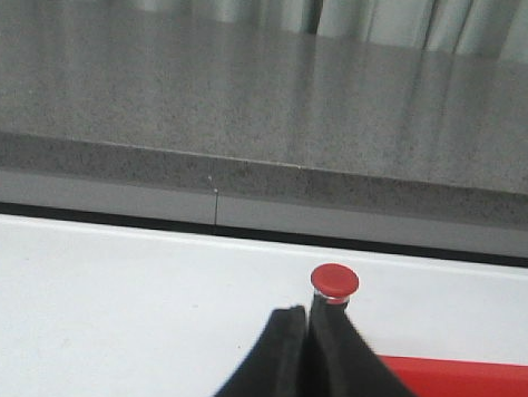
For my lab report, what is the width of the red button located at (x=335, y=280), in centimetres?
My estimate is 3.7 cm.
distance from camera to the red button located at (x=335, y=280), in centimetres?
Its depth is about 42.8 cm.
